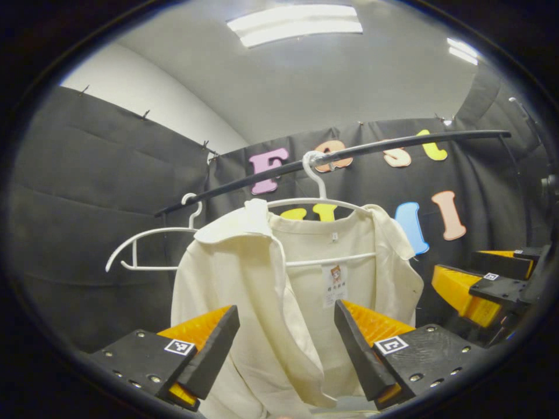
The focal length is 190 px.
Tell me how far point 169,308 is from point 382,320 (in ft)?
3.181

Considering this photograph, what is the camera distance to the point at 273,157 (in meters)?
1.191

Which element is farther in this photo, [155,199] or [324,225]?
[155,199]

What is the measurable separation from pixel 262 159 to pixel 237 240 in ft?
3.633

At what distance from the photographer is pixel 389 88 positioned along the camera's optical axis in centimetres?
156.8

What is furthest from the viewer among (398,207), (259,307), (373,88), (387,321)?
(373,88)

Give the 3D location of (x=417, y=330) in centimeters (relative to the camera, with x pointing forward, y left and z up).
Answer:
(6.2, -7.8, -7.9)

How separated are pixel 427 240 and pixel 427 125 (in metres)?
0.915

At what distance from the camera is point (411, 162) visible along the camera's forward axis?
81.2 cm

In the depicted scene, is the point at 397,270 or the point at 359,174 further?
the point at 359,174

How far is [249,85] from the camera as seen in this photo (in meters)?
1.891

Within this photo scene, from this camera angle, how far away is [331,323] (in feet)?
0.791

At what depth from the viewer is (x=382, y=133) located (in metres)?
0.969

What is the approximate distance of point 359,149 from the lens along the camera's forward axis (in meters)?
0.287

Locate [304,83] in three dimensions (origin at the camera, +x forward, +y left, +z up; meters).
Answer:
(1.838, -0.302, 1.814)

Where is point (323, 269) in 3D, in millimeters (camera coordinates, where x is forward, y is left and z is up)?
(254, -64, -99)

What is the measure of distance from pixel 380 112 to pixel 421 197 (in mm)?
2101

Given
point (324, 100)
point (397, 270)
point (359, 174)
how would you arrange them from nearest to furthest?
point (397, 270) < point (359, 174) < point (324, 100)

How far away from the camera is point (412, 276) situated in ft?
0.755

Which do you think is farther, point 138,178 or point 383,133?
point 383,133

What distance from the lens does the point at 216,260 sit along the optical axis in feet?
0.635

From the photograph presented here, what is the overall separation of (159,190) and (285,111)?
86.45 inches

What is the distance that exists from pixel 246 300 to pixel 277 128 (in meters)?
2.954
